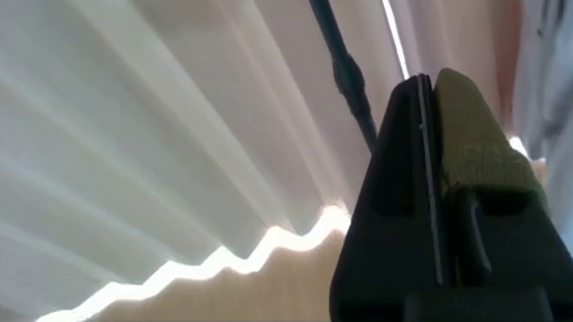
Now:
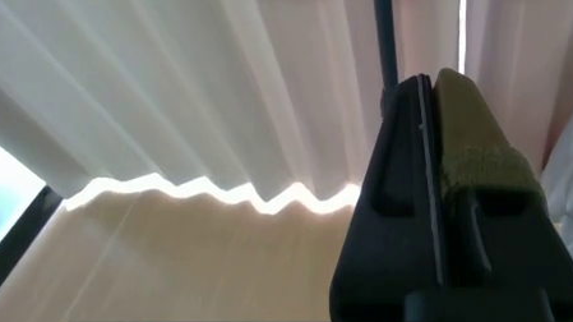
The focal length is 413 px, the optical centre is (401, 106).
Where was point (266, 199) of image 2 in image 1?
[245, 257]
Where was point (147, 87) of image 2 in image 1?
[67, 184]
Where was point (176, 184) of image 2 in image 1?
[141, 283]
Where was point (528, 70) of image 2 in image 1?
[459, 19]
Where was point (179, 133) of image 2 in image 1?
[123, 223]
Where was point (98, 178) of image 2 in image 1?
[43, 316]
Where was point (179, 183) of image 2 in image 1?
[143, 281]
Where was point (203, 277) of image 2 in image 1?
out of view
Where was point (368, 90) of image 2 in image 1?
[312, 95]
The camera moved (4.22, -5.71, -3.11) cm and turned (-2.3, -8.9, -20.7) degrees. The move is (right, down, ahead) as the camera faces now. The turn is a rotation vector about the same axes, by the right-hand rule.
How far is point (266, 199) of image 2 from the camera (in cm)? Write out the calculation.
In image 1: (245, 257)
Lens distortion: small
Without the rotation = (245, 257) rotated by (2.3, 8.9, 20.7) degrees = (278, 182)
Shift in y = 182 − 199 = -17 px
Pixels from centre = 182 − 106 = 76 px
Depth = (focal length × move down − pixels from centre × move ahead) ÷ shift = (413 × (-5.71) − 76 × (-3.11)) ÷ (-17) = (-2358.23 − (-236.36)) ÷ (-17) = -2121.87 ÷ (-17) = 124.8 cm
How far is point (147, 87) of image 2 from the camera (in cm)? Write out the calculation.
In image 1: (67, 184)
Lens distortion: too large to triangulate
Estimated depth ≈ 91.8 cm
